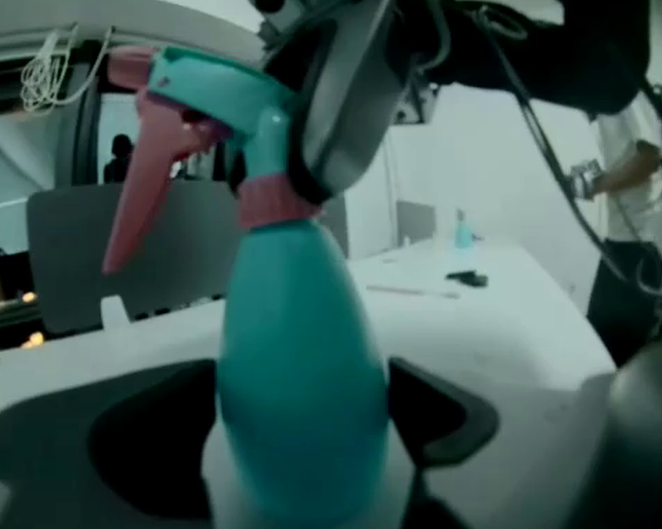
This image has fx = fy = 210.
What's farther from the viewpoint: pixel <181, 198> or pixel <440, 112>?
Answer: pixel <440, 112>
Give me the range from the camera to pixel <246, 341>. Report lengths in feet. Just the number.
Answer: 0.2
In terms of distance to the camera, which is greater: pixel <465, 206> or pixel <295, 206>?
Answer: pixel <465, 206>
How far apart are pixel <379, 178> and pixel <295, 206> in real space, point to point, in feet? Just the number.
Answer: 5.1
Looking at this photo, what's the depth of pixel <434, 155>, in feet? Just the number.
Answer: 5.2
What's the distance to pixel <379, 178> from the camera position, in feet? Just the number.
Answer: 4.8
